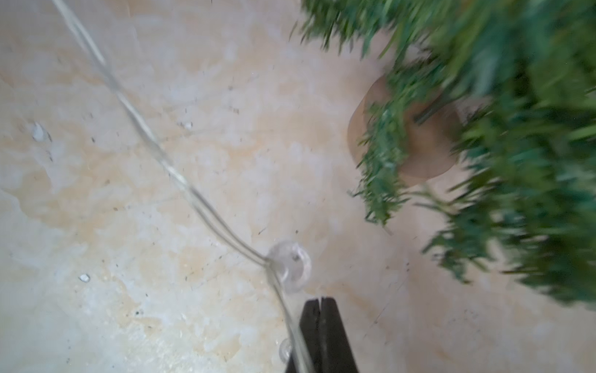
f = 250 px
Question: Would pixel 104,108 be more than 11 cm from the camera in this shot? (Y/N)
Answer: Y

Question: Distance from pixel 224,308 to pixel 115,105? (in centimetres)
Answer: 20.0

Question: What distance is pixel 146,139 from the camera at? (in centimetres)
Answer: 23.9

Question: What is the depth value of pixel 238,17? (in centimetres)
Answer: 28.5

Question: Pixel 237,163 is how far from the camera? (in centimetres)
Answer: 24.6

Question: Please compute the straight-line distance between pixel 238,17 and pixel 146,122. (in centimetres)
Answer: 15.1

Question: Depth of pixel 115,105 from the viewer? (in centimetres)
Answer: 24.2

